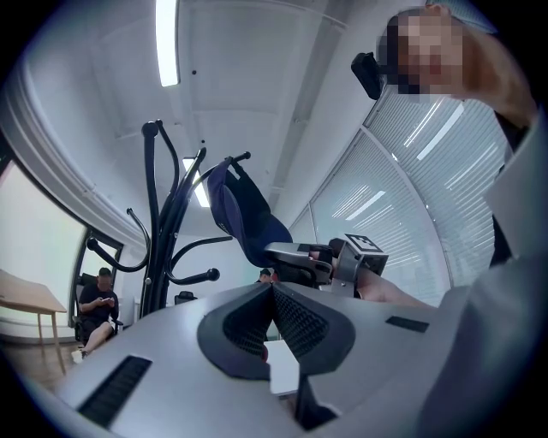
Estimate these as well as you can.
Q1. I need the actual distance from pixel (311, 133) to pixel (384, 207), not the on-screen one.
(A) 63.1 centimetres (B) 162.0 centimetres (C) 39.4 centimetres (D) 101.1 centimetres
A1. B

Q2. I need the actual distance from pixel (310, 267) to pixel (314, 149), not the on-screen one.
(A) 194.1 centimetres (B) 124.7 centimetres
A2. A

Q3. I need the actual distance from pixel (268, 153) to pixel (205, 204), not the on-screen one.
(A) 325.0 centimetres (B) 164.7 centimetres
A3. B

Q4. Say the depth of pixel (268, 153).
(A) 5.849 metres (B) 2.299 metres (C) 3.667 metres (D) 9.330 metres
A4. B

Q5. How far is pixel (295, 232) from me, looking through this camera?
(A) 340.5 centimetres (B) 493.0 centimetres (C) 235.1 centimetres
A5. C

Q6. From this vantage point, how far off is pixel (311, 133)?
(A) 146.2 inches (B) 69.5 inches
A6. B

